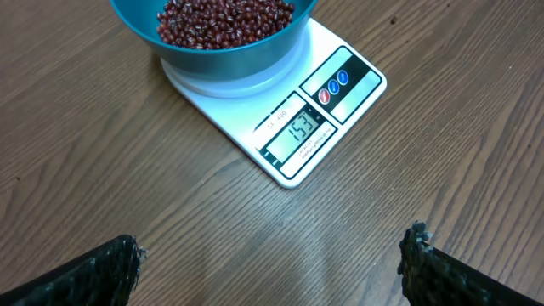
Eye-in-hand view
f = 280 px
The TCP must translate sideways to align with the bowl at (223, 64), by 3.5 centimetres to the left.
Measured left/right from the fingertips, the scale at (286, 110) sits 1.3 centimetres to the right.
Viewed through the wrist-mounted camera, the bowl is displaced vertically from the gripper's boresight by 4.3 centimetres up.
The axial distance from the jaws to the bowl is 13.7 centimetres.
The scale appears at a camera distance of 25.7 centimetres.
